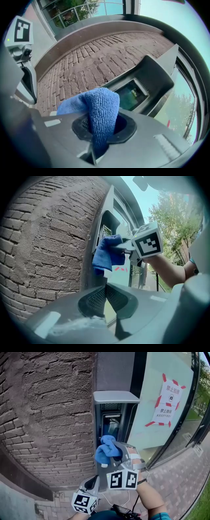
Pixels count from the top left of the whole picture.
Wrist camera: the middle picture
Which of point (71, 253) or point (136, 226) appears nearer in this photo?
point (71, 253)

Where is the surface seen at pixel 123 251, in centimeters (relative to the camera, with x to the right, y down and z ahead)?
(6.3, -2.7, 17.2)

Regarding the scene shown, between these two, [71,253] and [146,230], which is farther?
[71,253]

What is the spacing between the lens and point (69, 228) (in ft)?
0.777

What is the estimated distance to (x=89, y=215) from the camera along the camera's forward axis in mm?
333

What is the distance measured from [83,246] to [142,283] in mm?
4191

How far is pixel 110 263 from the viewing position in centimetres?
17.7

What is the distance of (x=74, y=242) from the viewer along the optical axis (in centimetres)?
26.6

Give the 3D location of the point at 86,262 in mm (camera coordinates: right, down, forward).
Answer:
(-96, 18, 238)

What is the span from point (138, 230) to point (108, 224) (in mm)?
213

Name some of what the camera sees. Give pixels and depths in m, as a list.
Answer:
- cloth [107, 255]: 0.181 m

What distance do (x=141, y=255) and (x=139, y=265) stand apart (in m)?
0.083

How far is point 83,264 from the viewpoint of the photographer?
0.267 m

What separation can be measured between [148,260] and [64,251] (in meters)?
0.384

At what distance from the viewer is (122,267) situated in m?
0.771

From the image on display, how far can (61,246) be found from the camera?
21.3cm

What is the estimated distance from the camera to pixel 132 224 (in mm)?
1354

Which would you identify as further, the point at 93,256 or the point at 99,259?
the point at 93,256
